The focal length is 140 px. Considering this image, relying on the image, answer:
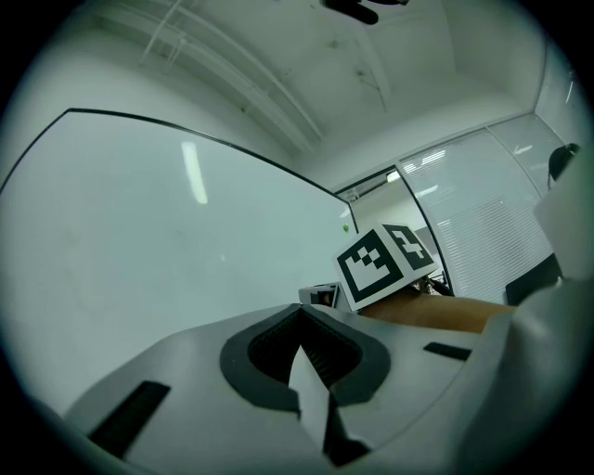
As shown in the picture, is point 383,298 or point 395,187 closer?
point 383,298

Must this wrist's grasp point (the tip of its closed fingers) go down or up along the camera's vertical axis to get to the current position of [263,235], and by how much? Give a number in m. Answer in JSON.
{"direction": "up", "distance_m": 0.055}

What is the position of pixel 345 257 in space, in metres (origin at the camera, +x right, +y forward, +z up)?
(0.050, 0.142, -0.023)

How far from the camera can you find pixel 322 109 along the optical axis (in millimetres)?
1687

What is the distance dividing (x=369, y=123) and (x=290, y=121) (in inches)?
42.98

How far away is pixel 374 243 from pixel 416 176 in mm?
1531

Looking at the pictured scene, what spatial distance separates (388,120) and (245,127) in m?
1.832

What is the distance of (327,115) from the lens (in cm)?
176.4

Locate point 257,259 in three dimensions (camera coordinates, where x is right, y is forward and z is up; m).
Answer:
(-0.080, 0.265, -0.046)

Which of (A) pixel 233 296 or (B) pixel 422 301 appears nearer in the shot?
(B) pixel 422 301

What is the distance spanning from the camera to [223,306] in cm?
19.3

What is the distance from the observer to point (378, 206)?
9.679 feet

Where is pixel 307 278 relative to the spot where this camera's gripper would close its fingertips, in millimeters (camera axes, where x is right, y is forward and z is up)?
(14, 214, -49)

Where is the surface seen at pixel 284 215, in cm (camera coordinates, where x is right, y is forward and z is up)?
(-3.6, 35.8, 5.3)

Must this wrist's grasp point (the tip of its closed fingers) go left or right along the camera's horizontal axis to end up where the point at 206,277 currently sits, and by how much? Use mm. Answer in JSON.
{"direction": "left", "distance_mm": 154}

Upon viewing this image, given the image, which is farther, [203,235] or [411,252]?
[203,235]

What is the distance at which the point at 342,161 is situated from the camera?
63.61 inches

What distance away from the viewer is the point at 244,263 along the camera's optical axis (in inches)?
9.69

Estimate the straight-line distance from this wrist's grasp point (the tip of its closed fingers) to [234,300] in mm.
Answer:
159

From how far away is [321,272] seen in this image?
1.187ft

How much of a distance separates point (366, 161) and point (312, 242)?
154.1 centimetres

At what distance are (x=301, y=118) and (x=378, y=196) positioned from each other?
2.396m

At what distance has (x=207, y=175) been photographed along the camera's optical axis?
0.856ft

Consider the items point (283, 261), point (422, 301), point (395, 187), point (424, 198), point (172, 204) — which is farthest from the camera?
point (395, 187)

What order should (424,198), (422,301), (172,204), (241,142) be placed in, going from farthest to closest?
(241,142) → (424,198) → (172,204) → (422,301)

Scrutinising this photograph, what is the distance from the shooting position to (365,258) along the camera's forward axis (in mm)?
124

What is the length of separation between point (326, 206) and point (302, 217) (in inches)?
6.31
